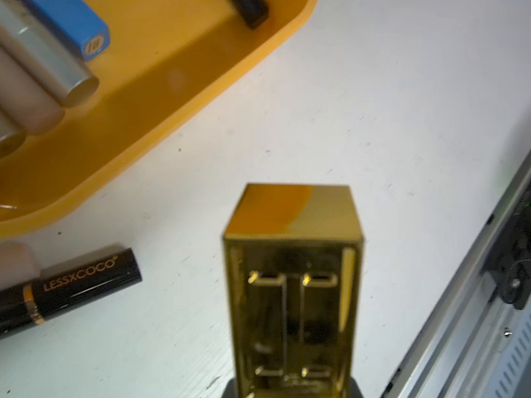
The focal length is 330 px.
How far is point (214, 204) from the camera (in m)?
0.22
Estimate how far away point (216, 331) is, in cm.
21.3
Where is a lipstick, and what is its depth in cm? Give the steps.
Location: (9, 311)
Edges: (35, 280), (49, 319)
Size in pixels = √((49 - 35)² + (319 - 280)²) = 41 px
Actual size ≈ 1.9 cm
Distance from the camera = focal length · actual size / size in pixels = 330 · 1.9 / 41 = 15.3 cm
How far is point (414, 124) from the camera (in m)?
0.32
